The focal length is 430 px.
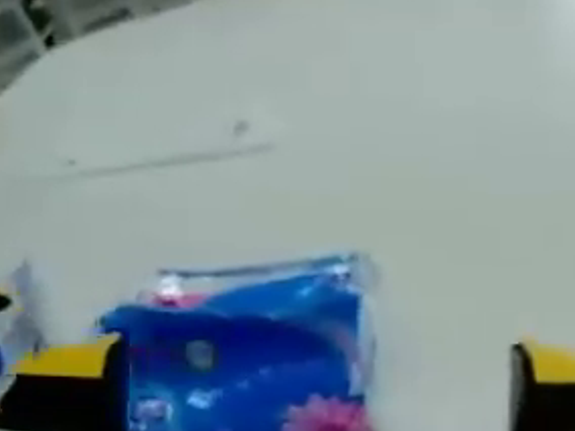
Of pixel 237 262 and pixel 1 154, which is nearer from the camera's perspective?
pixel 237 262

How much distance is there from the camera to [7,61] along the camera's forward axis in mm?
2338

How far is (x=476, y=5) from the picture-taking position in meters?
0.466

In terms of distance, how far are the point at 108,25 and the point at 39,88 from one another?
2.149 metres

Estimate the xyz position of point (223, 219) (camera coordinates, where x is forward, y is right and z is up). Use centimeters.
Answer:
(29.4, -4.4, -0.3)

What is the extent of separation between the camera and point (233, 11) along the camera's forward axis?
27.32 inches

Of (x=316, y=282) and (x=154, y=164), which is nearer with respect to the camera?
(x=316, y=282)

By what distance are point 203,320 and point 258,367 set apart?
3.3 cm

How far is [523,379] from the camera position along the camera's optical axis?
84mm

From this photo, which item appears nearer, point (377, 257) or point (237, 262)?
point (377, 257)

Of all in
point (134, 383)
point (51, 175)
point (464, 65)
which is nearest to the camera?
point (134, 383)

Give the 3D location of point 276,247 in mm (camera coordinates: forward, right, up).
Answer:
(262, -7, -20)

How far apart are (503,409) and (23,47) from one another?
3066mm

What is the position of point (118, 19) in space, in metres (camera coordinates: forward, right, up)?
(2.449, -1.135, 1.250)

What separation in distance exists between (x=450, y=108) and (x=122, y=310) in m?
0.276

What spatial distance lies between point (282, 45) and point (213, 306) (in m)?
0.395

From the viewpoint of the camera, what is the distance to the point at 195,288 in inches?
9.98

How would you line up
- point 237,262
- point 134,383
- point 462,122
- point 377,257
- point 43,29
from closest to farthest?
point 134,383 → point 377,257 → point 237,262 → point 462,122 → point 43,29

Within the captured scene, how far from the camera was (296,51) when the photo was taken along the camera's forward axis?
1.554ft

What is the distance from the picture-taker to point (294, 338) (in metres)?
0.188

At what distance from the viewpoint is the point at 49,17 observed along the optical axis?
7.870 ft

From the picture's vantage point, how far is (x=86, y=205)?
1.159 feet

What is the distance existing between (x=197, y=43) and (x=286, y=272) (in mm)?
479
